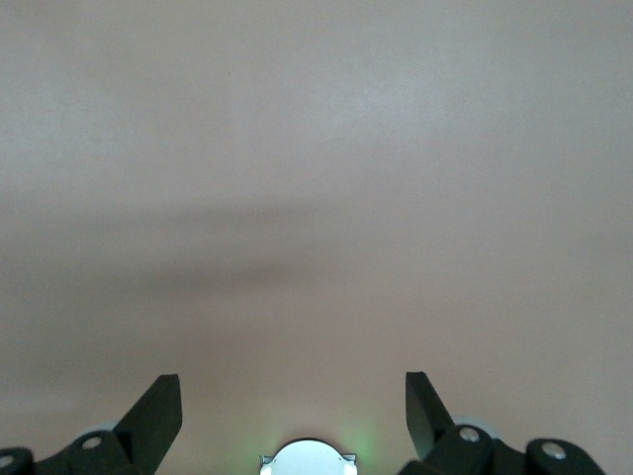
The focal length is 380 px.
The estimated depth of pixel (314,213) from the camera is 25 inches.
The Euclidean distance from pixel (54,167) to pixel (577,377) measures 39 inches.
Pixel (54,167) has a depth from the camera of 25 inches.
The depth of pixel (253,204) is 25 inches.
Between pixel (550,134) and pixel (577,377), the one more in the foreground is pixel (550,134).
